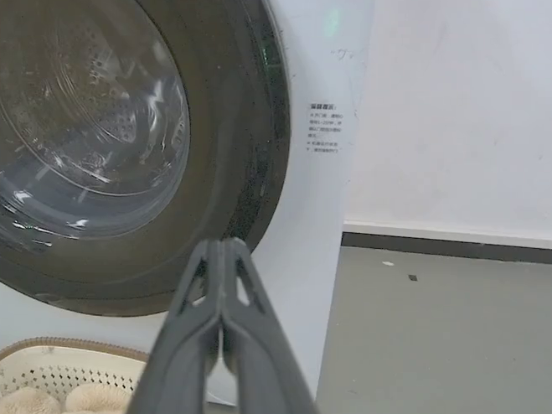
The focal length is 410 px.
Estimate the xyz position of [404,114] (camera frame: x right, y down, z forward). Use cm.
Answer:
(25.7, -18.7, 89.5)

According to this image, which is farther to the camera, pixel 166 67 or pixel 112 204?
pixel 112 204

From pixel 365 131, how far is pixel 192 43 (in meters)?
0.622

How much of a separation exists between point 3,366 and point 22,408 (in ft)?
0.257

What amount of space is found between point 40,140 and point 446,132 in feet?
2.514

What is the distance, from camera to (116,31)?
397 mm

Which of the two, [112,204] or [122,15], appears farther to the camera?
[112,204]

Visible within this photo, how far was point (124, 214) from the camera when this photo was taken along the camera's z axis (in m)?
0.491

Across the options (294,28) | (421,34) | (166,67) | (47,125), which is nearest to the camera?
(294,28)

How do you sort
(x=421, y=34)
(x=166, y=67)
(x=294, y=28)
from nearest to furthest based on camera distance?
(x=294, y=28) < (x=166, y=67) < (x=421, y=34)

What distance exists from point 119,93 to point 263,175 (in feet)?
0.654

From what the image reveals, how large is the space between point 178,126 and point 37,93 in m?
0.176

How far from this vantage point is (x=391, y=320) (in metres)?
0.854

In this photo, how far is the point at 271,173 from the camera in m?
0.371

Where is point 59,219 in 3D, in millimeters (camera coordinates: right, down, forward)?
(-279, 15, 497)

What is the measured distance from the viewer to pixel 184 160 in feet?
1.421

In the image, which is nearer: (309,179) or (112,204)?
(309,179)

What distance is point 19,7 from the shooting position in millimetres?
389

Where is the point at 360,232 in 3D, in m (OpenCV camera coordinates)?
(0.199, 0.063, 1.032)

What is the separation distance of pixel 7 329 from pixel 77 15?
0.489 m

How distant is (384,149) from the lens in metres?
0.933

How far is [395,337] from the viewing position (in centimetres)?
81.3

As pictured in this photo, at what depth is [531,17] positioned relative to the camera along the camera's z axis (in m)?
0.799
